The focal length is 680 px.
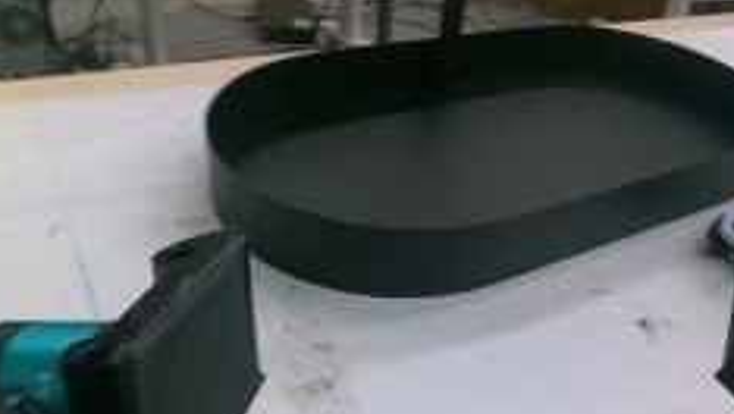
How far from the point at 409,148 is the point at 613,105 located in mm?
144

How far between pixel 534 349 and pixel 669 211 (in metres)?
0.11

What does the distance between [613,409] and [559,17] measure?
257.0cm

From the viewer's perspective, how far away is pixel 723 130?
37.1cm

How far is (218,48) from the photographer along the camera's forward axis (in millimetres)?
2129

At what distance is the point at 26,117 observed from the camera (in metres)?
0.34

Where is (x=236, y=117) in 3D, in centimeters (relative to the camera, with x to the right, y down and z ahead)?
(-5.7, -3.9, 31.6)

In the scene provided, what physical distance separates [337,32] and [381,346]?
202.4 cm

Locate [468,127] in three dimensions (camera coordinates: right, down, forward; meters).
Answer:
(0.054, -0.041, 0.358)

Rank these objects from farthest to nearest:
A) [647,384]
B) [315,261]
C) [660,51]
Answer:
[660,51] → [315,261] → [647,384]

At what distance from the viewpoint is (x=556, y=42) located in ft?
1.34

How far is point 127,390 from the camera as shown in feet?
0.22

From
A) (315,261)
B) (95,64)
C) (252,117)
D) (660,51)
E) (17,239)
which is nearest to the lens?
(315,261)

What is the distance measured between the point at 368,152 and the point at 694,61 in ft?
0.69

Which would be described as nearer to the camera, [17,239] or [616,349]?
[616,349]

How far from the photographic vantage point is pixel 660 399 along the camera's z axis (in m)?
0.21

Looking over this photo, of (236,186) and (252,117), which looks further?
(252,117)

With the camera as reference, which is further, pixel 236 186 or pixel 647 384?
pixel 236 186

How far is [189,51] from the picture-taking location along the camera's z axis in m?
2.10

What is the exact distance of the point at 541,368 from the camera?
0.712 feet

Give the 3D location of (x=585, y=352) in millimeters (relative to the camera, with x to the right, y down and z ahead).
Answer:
(75, 50, 223)

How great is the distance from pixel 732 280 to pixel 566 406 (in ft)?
0.36

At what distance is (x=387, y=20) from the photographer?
1.29m
